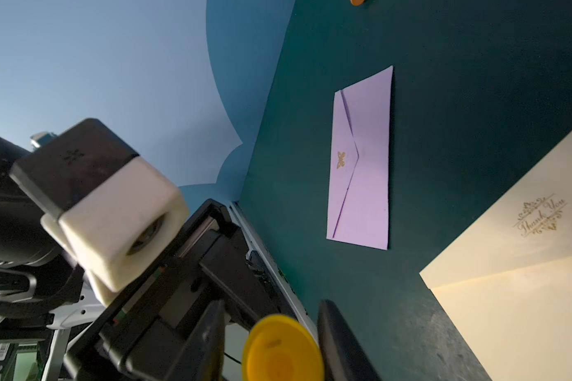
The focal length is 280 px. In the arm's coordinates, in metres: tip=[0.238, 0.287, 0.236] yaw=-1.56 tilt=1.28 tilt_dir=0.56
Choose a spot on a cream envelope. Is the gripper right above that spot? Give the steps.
Cream envelope: at (542, 283)
Going straight down, the gripper lands at: (278, 321)
Error right in the image ≈ 0.001 m
Error up in the image ≈ 0.023 m
Image right, in the arm's axes = (cos(yaw), sin(yaw)) = (cos(-1.56), sin(-1.56)) = (0.011, -1.000)
Image up, in the arm's axes = (-sin(yaw), cos(yaw)) = (1.000, 0.011)
Move = error right × image right + error up × image up = 0.001 × (0.011, -1.000) + 0.023 × (1.000, 0.011) = (0.023, -0.001) m
New position = tip + move = (0.238, 0.287) + (0.023, -0.001) = (0.261, 0.286) m
Distance to move = √(0.023² + (-0.001)²) = 0.023 m
Lined up (within 0.02 m)? 0.023 ≥ 0.02, so no
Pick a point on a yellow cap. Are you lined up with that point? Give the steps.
Yellow cap: at (281, 356)
Going straight down, the gripper lands at: (278, 321)
Error right in the image ≈ 0.004 m
Error up in the image ≈ -0.010 m
Image right, in the arm's axes = (cos(yaw), sin(yaw)) = (cos(-1.56), sin(-1.56)) = (0.011, -1.000)
Image up, in the arm's axes = (-sin(yaw), cos(yaw)) = (1.000, 0.011)
Move = error right × image right + error up × image up = 0.004 × (0.011, -1.000) + (-0.010) × (1.000, 0.011) = (-0.010, -0.004) m
New position = tip + move = (0.238, 0.287) + (-0.010, -0.004) = (0.228, 0.283) m
Distance to move = √((-0.010)² + (-0.004)²) = 0.011 m
Lined up (within 0.02 m)? 0.011 < 0.02, so yes
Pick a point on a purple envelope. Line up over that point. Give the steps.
Purple envelope: at (358, 217)
Going straight down, the gripper lands at: (278, 321)
Error right in the image ≈ -0.159 m (as if seen from straight overhead; perspective puts the point's pixel right of the landing spot)
Error up in the image ≈ 0.113 m
Image right, in the arm's axes = (cos(yaw), sin(yaw)) = (cos(-1.56), sin(-1.56)) = (0.011, -1.000)
Image up, in the arm's axes = (-sin(yaw), cos(yaw)) = (1.000, 0.011)
Move = error right × image right + error up × image up = -0.159 × (0.011, -1.000) + 0.113 × (1.000, 0.011) = (0.111, 0.160) m
New position = tip + move = (0.238, 0.287) + (0.111, 0.160) = (0.349, 0.447) m
Distance to move = √(0.111² + 0.160²) = 0.195 m
Lined up before moving (within 0.02 m)? 0.195 ≥ 0.02, so no
